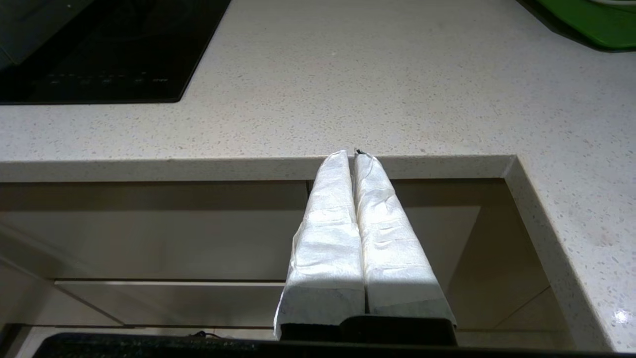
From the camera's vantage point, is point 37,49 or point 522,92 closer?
point 522,92

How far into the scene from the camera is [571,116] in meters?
0.294

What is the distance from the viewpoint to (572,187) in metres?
0.248

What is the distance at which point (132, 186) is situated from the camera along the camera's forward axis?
32.9 cm

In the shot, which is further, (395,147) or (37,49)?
(37,49)

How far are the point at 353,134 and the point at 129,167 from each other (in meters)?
0.215

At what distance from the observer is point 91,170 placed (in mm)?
313

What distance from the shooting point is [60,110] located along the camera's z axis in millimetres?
359

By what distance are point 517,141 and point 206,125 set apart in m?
0.298

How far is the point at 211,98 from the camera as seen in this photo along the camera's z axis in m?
0.359

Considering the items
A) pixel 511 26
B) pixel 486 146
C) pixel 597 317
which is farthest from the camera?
pixel 511 26

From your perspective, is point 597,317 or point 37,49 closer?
point 597,317

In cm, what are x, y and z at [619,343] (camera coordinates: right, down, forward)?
(17.9, 9.7, 18.9)

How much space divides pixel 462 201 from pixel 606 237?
0.394 feet

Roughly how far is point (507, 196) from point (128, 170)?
0.369 meters

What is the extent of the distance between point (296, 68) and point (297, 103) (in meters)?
0.066

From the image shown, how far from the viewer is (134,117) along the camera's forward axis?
342 millimetres

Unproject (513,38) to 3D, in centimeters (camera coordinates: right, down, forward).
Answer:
(23.3, -17.1, 38.2)

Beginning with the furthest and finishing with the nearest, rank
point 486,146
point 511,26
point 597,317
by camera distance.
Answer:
point 511,26, point 486,146, point 597,317

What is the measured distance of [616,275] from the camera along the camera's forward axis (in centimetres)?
20.6

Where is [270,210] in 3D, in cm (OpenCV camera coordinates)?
(-5.2, 3.2, 33.9)

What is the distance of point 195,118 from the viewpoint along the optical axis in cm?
33.8

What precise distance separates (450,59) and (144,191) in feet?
1.210
